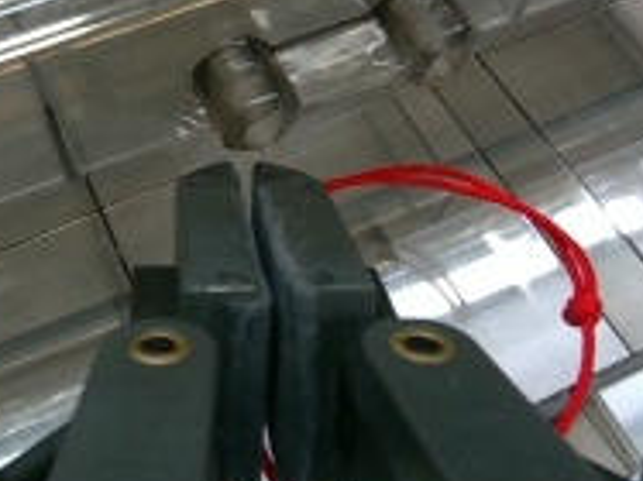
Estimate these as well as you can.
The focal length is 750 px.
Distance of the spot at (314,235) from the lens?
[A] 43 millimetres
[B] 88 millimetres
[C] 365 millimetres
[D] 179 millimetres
B

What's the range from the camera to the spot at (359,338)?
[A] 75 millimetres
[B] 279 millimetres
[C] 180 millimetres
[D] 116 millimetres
A

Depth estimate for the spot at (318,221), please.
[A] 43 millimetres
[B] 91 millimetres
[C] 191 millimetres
B

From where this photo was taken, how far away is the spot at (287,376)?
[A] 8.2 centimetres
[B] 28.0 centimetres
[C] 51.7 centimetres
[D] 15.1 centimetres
A

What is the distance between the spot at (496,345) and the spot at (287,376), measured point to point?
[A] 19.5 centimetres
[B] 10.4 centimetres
B

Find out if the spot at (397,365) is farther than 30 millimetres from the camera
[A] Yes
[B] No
A

